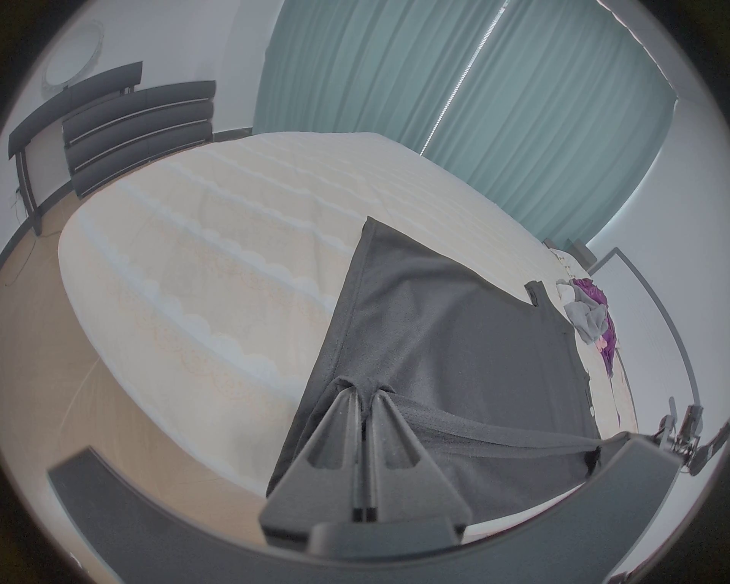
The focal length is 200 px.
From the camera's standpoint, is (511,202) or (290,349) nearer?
(290,349)

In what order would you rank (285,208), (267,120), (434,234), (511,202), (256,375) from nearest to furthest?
(256,375) < (285,208) < (434,234) < (511,202) < (267,120)

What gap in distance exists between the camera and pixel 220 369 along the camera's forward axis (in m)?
0.109

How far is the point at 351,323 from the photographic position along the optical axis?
166 millimetres

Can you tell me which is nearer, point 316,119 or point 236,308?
point 236,308

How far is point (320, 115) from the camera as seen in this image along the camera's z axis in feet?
4.293

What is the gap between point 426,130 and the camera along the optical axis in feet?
3.784

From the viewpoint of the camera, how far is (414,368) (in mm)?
158

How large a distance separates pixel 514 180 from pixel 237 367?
1835 mm

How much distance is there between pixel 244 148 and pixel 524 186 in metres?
1.772

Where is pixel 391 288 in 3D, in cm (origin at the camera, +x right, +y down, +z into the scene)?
(2.7, -0.4, 20.2)

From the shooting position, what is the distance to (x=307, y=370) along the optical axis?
13.2cm

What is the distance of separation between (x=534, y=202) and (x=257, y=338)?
193.6 cm

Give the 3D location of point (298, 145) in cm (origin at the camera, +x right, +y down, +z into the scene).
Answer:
(-16.8, -37.1, 41.1)

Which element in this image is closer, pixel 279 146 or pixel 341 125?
pixel 279 146

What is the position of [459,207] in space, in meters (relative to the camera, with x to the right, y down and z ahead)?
(0.293, -0.264, 0.548)

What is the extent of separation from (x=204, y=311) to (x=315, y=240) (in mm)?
132

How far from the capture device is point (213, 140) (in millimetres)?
1249

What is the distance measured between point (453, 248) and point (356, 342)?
0.271 m

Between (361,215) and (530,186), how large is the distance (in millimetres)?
1684

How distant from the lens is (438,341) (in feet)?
0.601

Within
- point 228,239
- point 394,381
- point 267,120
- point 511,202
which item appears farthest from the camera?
point 267,120

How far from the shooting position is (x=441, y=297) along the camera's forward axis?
22.1cm
